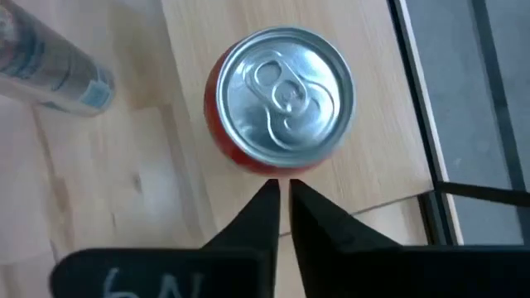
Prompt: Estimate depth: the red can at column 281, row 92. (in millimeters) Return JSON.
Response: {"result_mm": 104}

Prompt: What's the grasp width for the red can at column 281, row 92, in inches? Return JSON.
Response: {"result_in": 2.2}

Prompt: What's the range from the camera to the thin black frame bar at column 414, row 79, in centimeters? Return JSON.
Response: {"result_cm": 27.3}

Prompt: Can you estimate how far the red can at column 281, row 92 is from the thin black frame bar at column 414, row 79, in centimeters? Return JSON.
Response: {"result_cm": 22.9}

